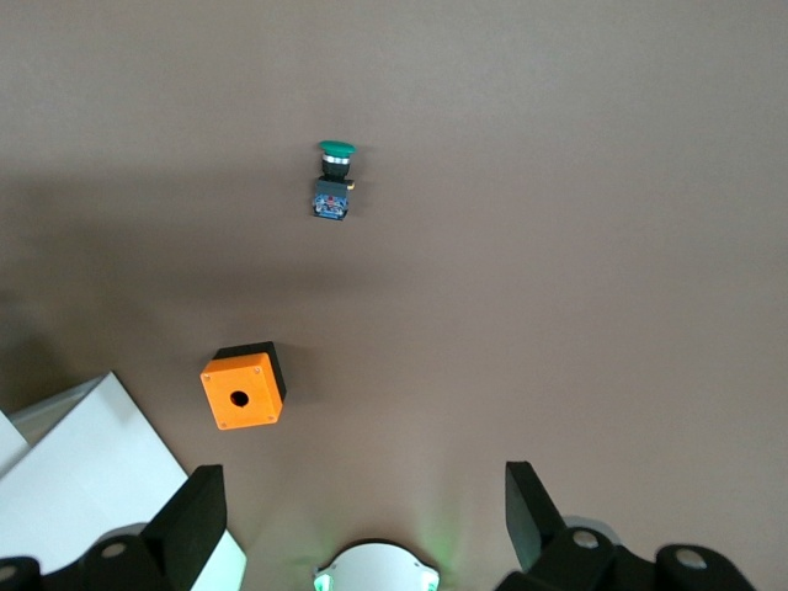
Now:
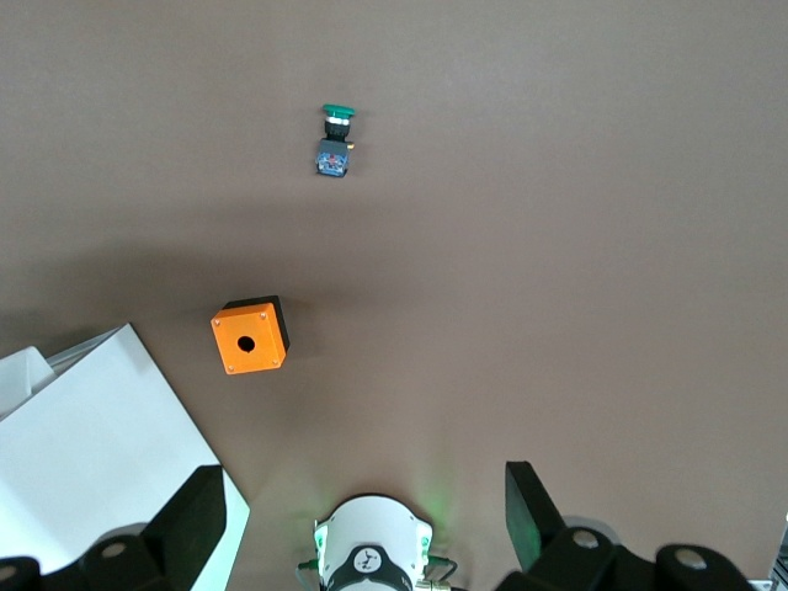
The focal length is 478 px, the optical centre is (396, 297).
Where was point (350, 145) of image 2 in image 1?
[350, 186]
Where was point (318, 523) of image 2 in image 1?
[318, 570]
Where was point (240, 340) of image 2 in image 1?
[233, 395]
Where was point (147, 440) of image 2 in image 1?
[133, 503]
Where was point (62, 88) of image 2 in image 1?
[28, 123]
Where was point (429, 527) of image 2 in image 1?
[435, 573]
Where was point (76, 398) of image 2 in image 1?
[52, 471]
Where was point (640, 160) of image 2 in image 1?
[664, 197]
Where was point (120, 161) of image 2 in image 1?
[96, 202]
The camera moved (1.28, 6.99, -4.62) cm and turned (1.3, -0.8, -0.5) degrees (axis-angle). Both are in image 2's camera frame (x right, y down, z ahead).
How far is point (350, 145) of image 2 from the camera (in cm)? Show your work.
Same point in image 1: (350, 186)
Lens distortion: small
Without the rotation = (350, 186) rotated by (-1.3, 0.8, 0.5) degrees = (358, 197)
Parallax in y = 197 − 145 = 52 px
Pixels from centre = 197 − 297 = -100 px
Depth = (focal length × move down − pixels from centre × move ahead) ÷ parallax = (478 × 6.99 − (-100) × (-4.62)) ÷ 52 = (3341.22 − 462) ÷ 52 = 2879.22 ÷ 52 = 55.4 cm
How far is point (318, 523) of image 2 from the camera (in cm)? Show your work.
Same point in image 1: (318, 570)
Lens distortion: small
Without the rotation = (318, 570) rotated by (-1.3, 0.8, 0.5) degrees = (321, 583)
Parallax in y = 583 − 523 = 60 px
Pixels from centre = 583 − 297 = 286 px
Depth = (focal length × move down − pixels from centre × move ahead) ÷ parallax = (478 × 6.99 − 286 × (-4.62)) ÷ 60 = (3341.22 − (-1321.32)) ÷ 60 = 4662.54 ÷ 60 = 77.7 cm
